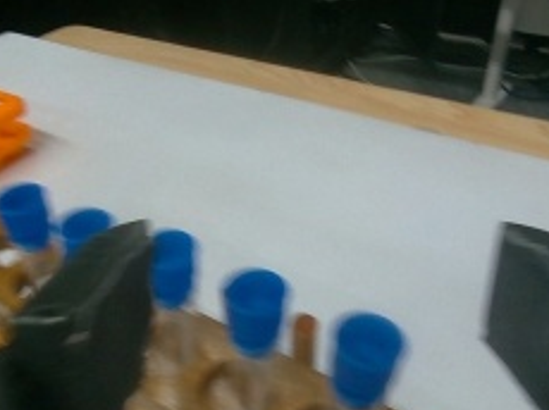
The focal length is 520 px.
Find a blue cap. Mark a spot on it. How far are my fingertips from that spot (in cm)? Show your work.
Where the fingertips would meet: pixel (309, 258), depth: about 11.2 cm
Blue cap: pixel (256, 287), depth: about 13.1 cm
Ahead = object depth - fingertip depth = 13.1 - 11.2 = 1.9 cm
Right of the fingertips: about -1.2 cm
Down from the fingertips: about 0.8 cm
Total distance = sqrt(ahead^2 + right^2 + down^2) = sqrt(1.9^2 + (-1.2)^2 + 0.8^2) = 2.4 cm
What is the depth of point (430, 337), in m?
0.27
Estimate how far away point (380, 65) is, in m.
2.00
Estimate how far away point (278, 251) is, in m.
0.32
